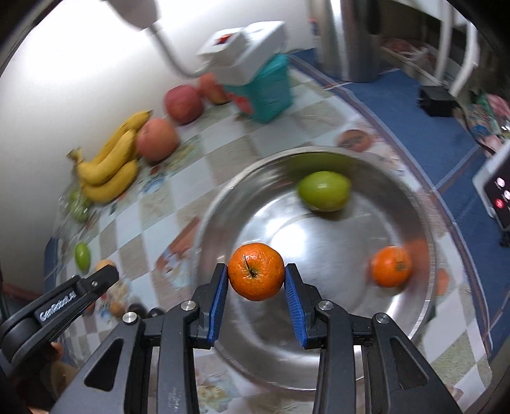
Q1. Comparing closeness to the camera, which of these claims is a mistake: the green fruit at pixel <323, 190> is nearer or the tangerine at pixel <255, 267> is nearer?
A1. the green fruit is nearer

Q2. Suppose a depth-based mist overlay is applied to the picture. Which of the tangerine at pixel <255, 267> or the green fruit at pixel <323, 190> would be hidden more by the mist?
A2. the green fruit

